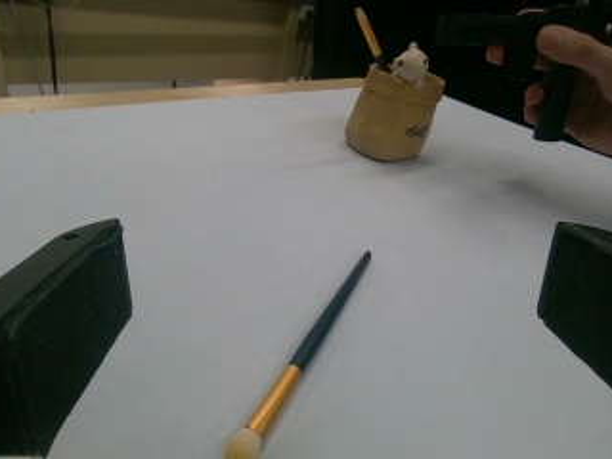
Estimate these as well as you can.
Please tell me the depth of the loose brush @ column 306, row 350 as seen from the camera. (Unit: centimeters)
approximately 18.3 centimeters
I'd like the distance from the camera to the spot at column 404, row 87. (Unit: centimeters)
approximately 36.9 centimeters
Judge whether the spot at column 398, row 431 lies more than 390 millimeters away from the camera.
no
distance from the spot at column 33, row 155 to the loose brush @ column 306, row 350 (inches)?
approximately 9.6 inches
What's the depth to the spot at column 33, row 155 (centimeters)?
approximately 28.6 centimeters
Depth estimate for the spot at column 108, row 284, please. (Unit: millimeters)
approximately 79 millimeters
